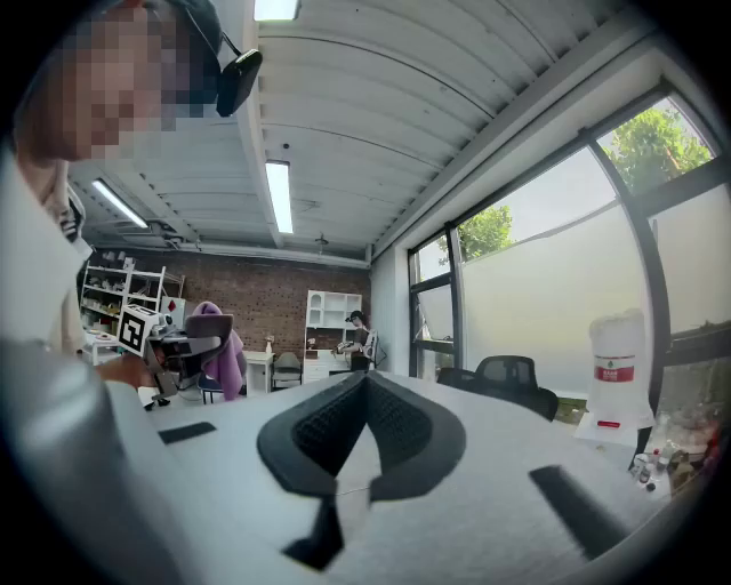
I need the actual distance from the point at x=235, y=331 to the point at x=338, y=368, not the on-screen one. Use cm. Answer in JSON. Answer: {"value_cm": 208.2}
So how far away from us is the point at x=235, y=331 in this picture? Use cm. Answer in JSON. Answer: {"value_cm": 276.0}
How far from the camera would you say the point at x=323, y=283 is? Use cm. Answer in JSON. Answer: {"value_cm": 349.8}
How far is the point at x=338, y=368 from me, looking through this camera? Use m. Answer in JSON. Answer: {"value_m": 2.613}
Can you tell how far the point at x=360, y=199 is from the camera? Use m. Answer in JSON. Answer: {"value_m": 2.129}
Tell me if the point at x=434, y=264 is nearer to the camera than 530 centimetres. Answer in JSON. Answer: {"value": true}
